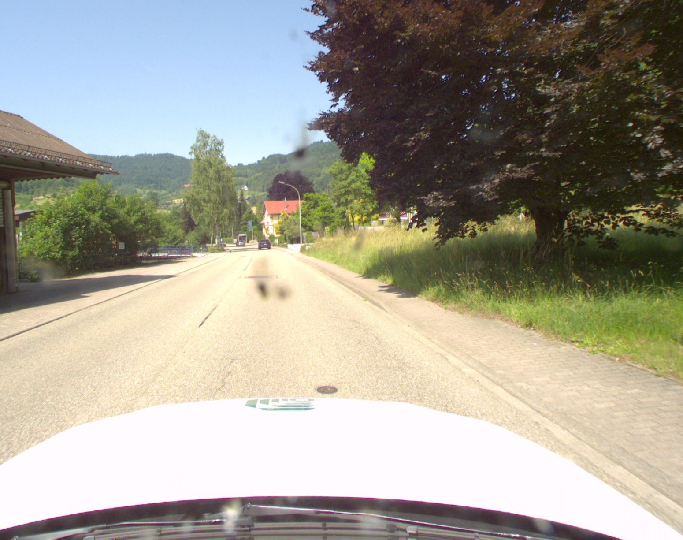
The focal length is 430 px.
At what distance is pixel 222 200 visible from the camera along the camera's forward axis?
5855 centimetres

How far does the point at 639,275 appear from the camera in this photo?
861 cm

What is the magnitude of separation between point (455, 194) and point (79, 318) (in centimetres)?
801

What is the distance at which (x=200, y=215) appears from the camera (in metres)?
56.7

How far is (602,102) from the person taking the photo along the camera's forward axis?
6475mm

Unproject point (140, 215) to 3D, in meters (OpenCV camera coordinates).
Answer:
(-15.55, -4.09, 30.77)

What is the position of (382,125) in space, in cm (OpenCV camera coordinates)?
(71, -260, 781)

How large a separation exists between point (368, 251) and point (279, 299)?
1024 cm

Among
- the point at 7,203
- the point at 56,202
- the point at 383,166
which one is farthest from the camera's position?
the point at 56,202

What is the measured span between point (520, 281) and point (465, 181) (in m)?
2.29

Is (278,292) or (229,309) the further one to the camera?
(278,292)

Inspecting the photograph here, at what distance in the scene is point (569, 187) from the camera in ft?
25.9

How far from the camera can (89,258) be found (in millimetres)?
26798

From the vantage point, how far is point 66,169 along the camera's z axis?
14.0 metres

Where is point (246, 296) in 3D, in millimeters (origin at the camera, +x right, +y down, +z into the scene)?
(-2587, 700, 11171)

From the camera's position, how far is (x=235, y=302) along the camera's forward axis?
10.2 m

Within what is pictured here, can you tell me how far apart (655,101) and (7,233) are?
20.7 metres

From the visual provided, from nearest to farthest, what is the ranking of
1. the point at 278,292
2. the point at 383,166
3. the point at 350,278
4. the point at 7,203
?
1. the point at 383,166
2. the point at 278,292
3. the point at 350,278
4. the point at 7,203

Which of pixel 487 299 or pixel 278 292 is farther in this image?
pixel 278 292

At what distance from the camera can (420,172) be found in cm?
847

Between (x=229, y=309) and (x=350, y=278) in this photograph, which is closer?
(x=229, y=309)

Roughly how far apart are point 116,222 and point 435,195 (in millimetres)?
26562

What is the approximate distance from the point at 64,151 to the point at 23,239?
38.2 ft
